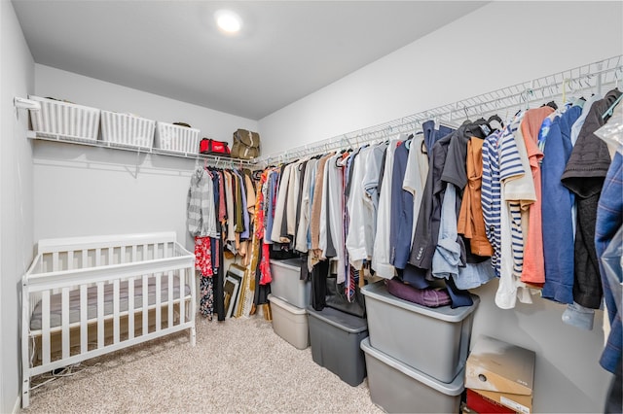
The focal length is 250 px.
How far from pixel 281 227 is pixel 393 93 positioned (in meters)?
1.37

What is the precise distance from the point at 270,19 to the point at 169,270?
1940 millimetres

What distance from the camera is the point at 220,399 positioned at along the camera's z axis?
5.10ft

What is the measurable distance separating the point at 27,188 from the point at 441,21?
3089 millimetres

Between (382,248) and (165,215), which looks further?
(165,215)

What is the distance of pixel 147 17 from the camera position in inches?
63.0

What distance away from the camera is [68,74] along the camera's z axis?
2219mm

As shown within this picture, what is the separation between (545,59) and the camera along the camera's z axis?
4.33ft

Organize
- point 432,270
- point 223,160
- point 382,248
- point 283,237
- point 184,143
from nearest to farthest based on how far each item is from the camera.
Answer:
point 432,270, point 382,248, point 283,237, point 184,143, point 223,160

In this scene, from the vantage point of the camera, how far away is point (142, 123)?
230cm

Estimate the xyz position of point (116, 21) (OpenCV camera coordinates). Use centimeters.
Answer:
(-126, -120, 164)

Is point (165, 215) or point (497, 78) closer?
point (497, 78)

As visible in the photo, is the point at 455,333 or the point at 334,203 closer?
the point at 455,333

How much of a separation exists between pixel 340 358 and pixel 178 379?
111 centimetres

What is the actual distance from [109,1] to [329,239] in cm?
192

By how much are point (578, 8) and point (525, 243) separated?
1.25 metres

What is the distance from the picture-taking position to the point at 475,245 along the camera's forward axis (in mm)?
1117

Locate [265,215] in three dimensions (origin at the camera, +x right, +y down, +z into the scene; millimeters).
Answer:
(-435, 78, 2389)

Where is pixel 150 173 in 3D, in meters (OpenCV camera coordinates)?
(-1.66, -0.35, 2.61)

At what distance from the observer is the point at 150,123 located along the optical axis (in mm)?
2348

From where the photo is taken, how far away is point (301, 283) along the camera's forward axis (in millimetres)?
2090

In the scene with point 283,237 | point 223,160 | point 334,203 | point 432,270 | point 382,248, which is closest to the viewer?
point 432,270

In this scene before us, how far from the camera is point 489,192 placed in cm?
104
